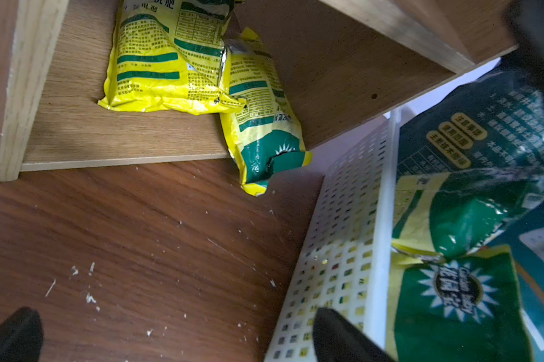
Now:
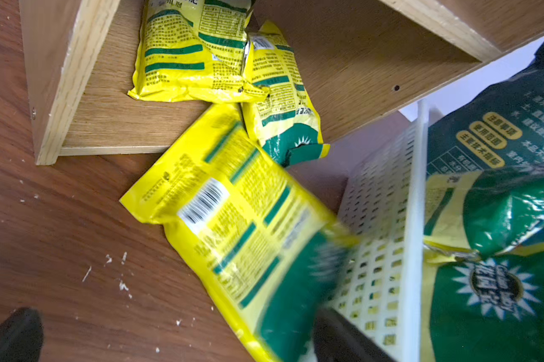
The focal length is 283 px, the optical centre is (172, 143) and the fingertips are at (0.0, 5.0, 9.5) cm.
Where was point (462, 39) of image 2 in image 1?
[435, 52]
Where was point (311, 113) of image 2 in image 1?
[290, 120]
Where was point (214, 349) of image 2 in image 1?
[186, 357]
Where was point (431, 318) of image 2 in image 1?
[397, 321]
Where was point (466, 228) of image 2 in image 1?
[432, 231]
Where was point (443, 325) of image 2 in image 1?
[407, 327]
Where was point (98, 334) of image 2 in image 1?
[62, 351]
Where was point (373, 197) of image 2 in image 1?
[347, 197]
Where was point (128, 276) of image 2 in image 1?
[96, 287]
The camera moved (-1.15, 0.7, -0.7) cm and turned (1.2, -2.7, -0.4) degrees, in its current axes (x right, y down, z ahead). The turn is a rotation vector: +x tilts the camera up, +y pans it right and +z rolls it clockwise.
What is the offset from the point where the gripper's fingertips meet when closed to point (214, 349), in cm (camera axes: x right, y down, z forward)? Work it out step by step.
In image 1: (186, 357)
Lens distortion: small
With the camera's turn undone = (186, 357) rotated by (-1.2, 2.7, 0.4) degrees = (198, 367)
Disparity in y = 367 - 349 = 18 px
Pixels from centre = 367 - 143 = 224 px
Depth = (focal length · move down - pixels from centre · move ahead) / disparity = (283 · 0.7 - 224 · (-0.7)) / 18 = (198.1 - (-156.8)) / 18 = 354.9 / 18 = 19.7 cm
Right of the camera ≈ 2.9 cm
Down from the camera ≈ 13.4 cm
From the fingertips = (right, down, depth) - fingertips = (2.9, 13.4, 19.7) - (0.0, 5.0, 9.5) = (2.9, 8.4, 10.2) cm
Between the fingers? no
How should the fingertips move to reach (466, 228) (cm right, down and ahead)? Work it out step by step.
In image 1: (432, 231)
Lens distortion: small, but non-square pixels can throw off triangulation
Depth by eye ≈ 20.9 cm
Right of the camera ≈ 21.8 cm
Down from the camera ≈ 5.9 cm
From the fingertips = (right, down, depth) - fingertips = (21.8, 5.9, 20.9) - (0.0, 5.0, 9.5) = (21.8, 0.9, 11.4) cm
Between the fingers? no
